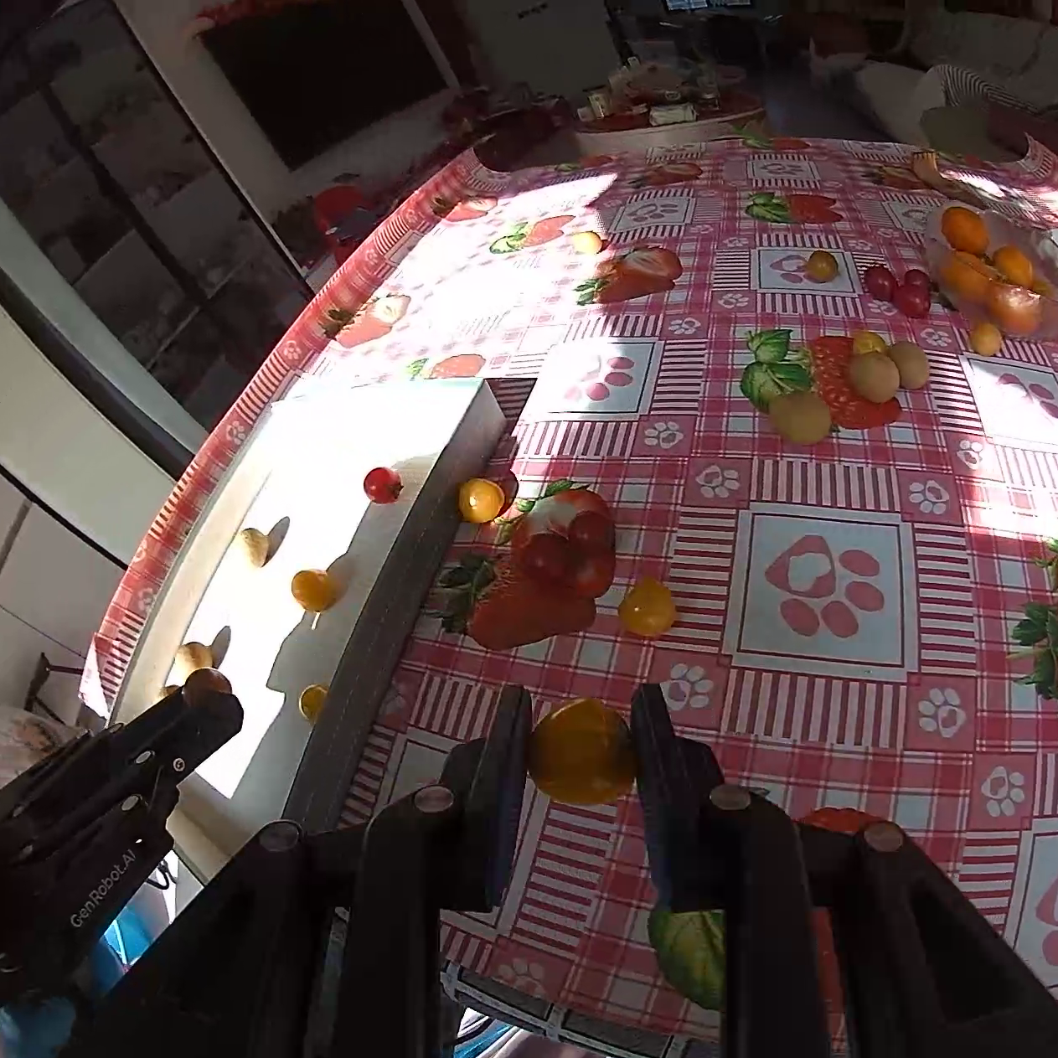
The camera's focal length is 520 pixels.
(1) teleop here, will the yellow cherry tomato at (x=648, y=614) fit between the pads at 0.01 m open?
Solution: no
